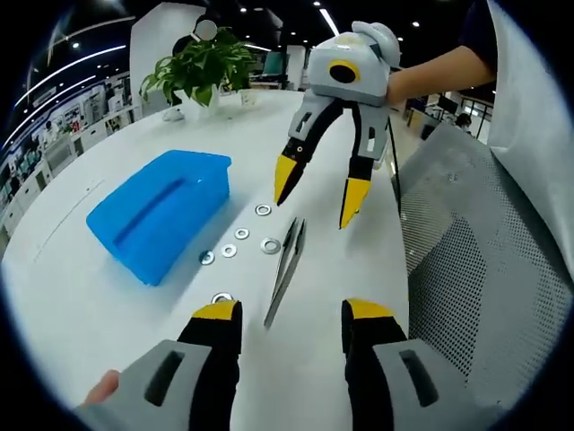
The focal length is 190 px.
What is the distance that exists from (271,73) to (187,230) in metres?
1.800

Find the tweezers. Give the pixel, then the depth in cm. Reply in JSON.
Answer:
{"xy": [288, 269], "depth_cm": 16.9}

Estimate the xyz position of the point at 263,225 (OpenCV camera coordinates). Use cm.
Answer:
(-2.9, 1.0, 20.8)

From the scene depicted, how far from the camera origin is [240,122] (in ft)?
1.695

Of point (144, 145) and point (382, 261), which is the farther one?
point (144, 145)

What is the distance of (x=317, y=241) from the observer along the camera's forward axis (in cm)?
19.6

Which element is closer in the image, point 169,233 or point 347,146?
point 169,233

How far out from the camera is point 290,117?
597mm

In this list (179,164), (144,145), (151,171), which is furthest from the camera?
(144,145)

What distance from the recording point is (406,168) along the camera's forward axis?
30.2cm

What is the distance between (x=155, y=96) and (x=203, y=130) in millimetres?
2088

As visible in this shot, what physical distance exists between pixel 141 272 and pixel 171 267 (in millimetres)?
41

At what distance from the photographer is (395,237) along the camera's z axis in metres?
0.208

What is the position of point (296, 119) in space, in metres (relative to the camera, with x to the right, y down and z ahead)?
(0.007, -0.098, 0.176)

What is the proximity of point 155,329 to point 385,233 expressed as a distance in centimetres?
26.3

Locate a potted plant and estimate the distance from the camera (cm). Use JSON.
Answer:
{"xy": [202, 72], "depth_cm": 39.9}

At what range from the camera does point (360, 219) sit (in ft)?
0.745

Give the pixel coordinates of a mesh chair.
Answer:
[465, 269]

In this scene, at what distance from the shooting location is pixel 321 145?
407 mm

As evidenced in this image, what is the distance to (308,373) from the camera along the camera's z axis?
0.102 m
